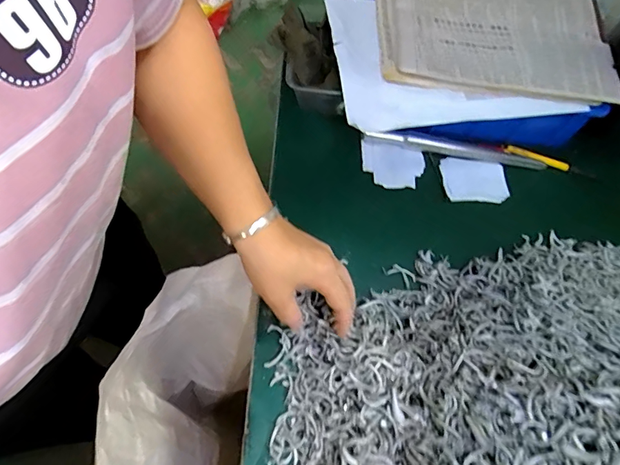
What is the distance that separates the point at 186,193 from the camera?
115.1 centimetres

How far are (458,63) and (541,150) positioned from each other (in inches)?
6.99

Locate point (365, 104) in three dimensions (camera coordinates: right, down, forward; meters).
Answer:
(0.064, -0.147, 0.487)

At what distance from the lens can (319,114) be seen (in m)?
0.576

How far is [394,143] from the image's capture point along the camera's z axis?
1.820 ft

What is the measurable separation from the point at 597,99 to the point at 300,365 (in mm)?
448

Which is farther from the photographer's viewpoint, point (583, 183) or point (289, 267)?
point (583, 183)

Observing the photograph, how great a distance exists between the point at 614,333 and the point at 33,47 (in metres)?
0.456

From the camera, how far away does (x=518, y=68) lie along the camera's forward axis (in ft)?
1.668

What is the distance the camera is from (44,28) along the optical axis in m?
0.169

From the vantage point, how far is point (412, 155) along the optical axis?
21.78 inches

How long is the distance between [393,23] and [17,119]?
483 millimetres

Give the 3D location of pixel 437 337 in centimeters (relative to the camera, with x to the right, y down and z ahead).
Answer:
(12.3, 10.0, 41.9)

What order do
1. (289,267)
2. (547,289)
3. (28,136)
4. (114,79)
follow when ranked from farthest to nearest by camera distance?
1. (547,289)
2. (289,267)
3. (114,79)
4. (28,136)

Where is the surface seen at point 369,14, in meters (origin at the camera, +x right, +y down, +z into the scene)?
(0.076, -0.280, 0.536)

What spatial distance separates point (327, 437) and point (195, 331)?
0.281m

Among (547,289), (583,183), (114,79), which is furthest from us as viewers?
(583,183)

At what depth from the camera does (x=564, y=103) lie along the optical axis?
48.9cm

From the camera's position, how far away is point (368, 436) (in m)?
0.375

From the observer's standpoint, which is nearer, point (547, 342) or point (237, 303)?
point (547, 342)

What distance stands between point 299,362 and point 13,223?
0.292 metres

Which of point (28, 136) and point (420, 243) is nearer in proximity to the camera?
point (28, 136)

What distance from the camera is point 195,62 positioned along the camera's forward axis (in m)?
0.314
